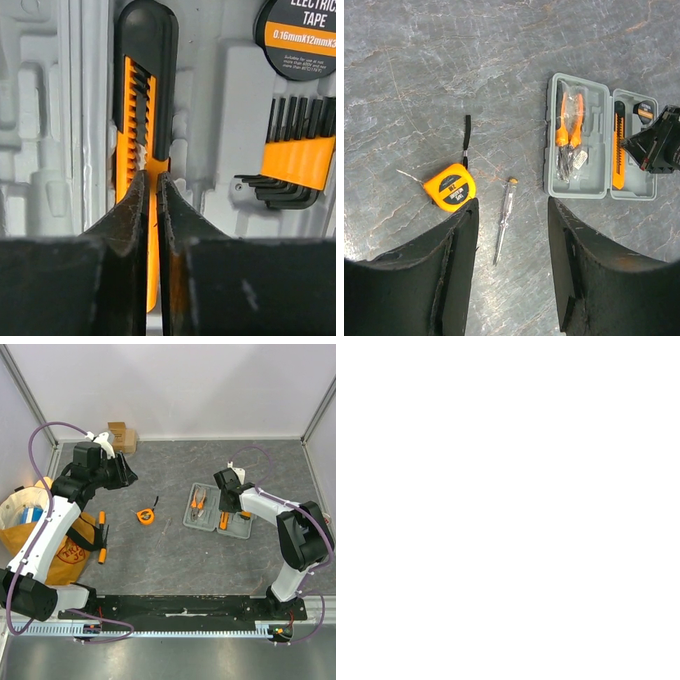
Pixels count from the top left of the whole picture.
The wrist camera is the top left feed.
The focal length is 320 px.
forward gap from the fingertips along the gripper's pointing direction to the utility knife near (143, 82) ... 1.1 inches
